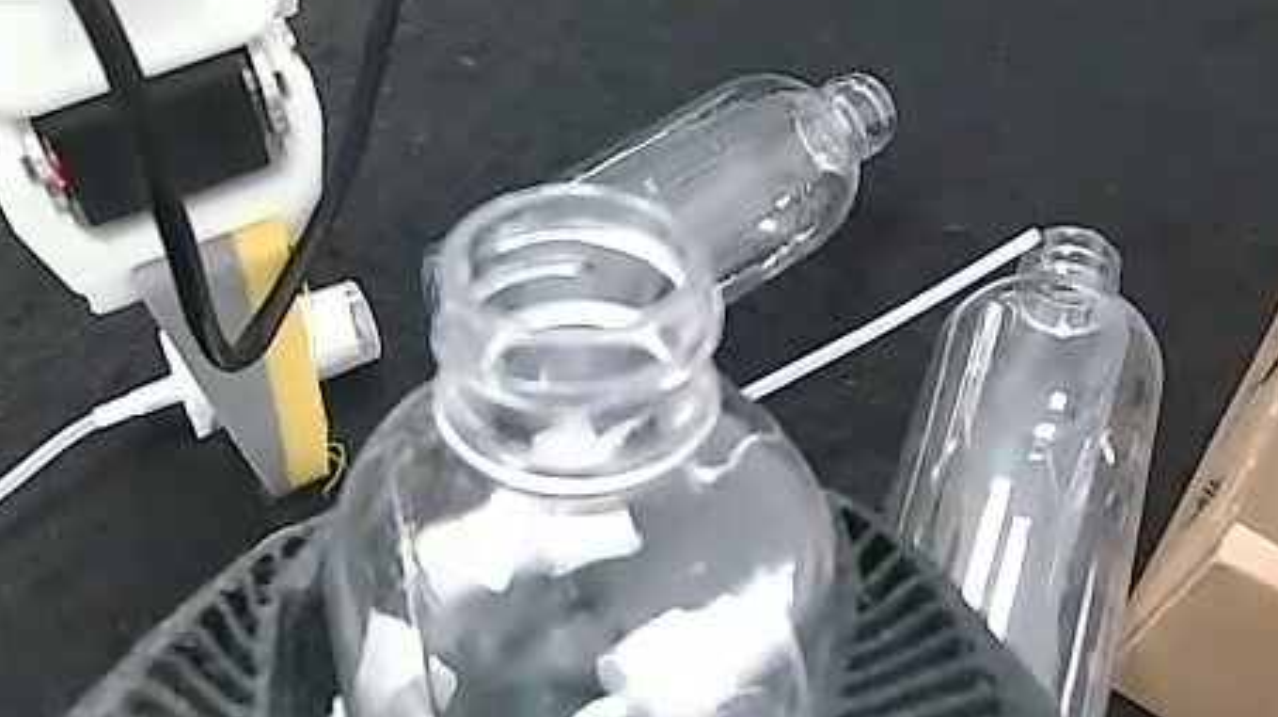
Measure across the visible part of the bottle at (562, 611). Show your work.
Actual span ≈ 4.4 cm
Edges: (328, 611), (833, 611)
Span in pixels = 833 − 328 = 505 px
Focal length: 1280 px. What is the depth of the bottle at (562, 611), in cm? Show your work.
Distance = focal length × actual span ÷ span in pixels = 1280 × 4.4 ÷ 505 = 11.2 cm
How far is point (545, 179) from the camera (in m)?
0.307
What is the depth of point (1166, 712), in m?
0.230
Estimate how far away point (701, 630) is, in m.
0.106
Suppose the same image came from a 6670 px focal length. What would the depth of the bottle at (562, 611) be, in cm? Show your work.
Distance = focal length × actual span ÷ span in pixels = 6670 × 4.4 ÷ 505 = 58.1 cm
